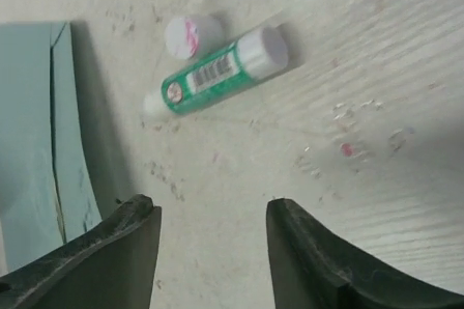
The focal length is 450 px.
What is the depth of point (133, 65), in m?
0.250
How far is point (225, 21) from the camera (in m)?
0.209
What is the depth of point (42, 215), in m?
0.333
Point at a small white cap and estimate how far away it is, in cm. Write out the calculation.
Position in the image: (195, 31)
Edges: (166, 40), (222, 32)
Size in pixels = sqrt((222 - 166)^2 + (40 - 32)^2) = 57 px
Actual size ≈ 2.6 cm
Distance = focal length * actual size / size in pixels = 450 * 2.6 / 57 = 20.5 cm
